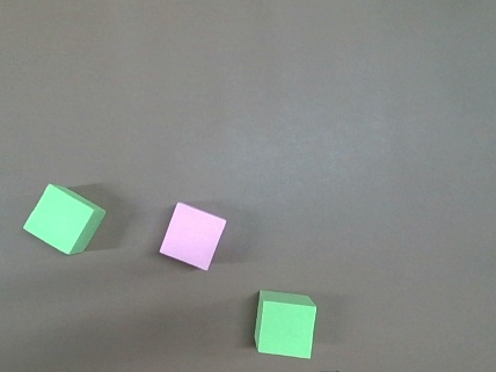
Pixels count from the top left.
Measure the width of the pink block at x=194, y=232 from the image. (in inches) Just about 2 in.
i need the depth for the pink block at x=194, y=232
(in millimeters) I'd say 501 mm.
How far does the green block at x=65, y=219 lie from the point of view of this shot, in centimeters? About 50 cm.
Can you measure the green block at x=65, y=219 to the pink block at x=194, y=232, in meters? ~0.15 m
